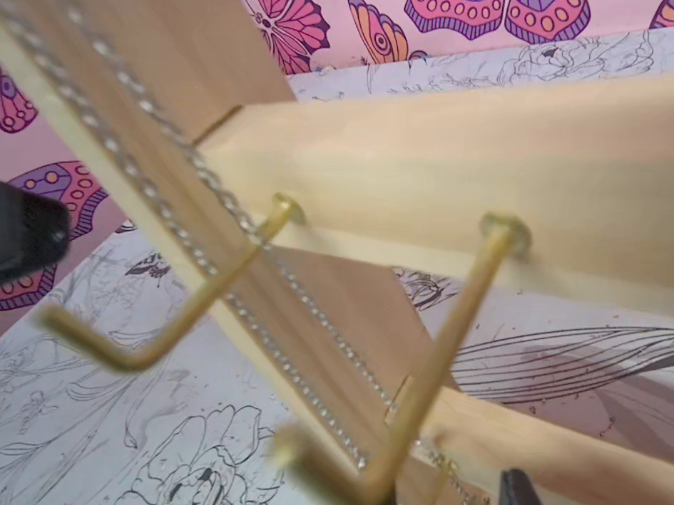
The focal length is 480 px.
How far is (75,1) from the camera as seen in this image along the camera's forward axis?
0.08 m

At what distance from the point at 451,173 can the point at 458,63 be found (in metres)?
0.47

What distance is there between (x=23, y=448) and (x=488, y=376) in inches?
13.33

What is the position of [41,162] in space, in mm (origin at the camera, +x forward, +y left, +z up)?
(630, 320, 98)

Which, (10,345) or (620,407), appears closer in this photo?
(620,407)

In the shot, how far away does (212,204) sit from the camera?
0.10 meters

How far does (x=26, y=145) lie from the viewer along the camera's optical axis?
2.033ft

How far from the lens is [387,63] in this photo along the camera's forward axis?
2.042 feet

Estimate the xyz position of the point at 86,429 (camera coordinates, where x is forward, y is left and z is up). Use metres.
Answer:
(0.379, 0.161, -0.111)

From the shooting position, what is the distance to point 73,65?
0.08 meters

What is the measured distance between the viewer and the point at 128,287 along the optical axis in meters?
0.49

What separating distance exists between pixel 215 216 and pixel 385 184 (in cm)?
3.8

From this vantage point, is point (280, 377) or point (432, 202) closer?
point (432, 202)

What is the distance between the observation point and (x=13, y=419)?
0.44 metres

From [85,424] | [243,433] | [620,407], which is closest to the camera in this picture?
[620,407]

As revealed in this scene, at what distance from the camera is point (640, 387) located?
19.1cm

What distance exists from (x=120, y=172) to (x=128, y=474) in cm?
28.4

